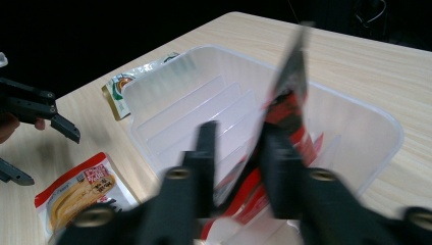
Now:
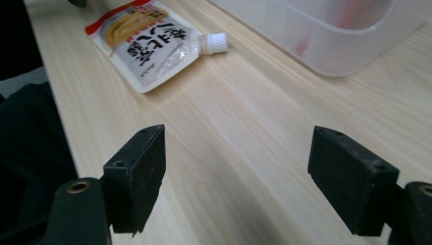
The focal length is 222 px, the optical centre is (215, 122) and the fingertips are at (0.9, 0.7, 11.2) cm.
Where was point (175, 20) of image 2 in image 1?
[119, 192]
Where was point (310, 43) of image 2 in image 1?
out of view
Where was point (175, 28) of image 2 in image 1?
[115, 208]
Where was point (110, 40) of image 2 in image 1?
[53, 219]
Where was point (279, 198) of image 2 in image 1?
out of view
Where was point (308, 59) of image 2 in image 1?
out of view
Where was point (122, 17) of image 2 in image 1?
[71, 188]
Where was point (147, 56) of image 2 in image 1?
out of view
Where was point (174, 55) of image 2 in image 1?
out of view
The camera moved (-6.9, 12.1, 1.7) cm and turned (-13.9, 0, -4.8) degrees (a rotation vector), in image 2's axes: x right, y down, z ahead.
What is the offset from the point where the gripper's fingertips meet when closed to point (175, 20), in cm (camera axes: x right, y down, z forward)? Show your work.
Match in image 1: (119, 192)
Lens distortion: small
Corrected for the turn = (119, 192) rotated by (13.9, 0, 4.8) degrees = (120, 128)
Parallax in y = 128 − 20 = 108 px
Pixels from centre = 128 − 122 = 6 px
Depth = (focal length × move down − pixels from centre × move ahead) ÷ parallax = (222 × 12.1 − 6 × 1.7) ÷ 108 = (2686.2 − 10.2) ÷ 108 = 2676 ÷ 108 = 24.8 cm
Right of the camera = (x − centre x) × depth ÷ focal length = (175 − 215) × 24.8 ÷ 222 = -4.5 cm
Down from the camera = (y − centre y) × depth ÷ focal length = (20 − 122) × 24.8 ÷ 222 = -11.4 cm
Offset = (right, down, depth) − fingertips = (-4.5, -11.4, 24.8) − (0.9, 0.7, 11.2) = (-5.4, -12.1, 13.6) cm
Between the fingers? no
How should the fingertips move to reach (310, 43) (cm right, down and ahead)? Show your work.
Match in image 1: out of view, so can't triangulate
Estimated depth ≈ 16.4 cm
Right of the camera = (x − centre x) × depth ÷ focal length = (310 − 215) × 16.4 ÷ 222 = 7.0 cm
Down from the camera = (y − centre y) × depth ÷ focal length = (43 − 122) × 16.4 ÷ 222 = -5.8 cm
Offset = (right, down, depth) − fingertips = (7.0, -5.8, 16.4) − (0.9, 0.7, 11.2) = (6.1, -6.5, 5.2) cm
Between the fingers? no
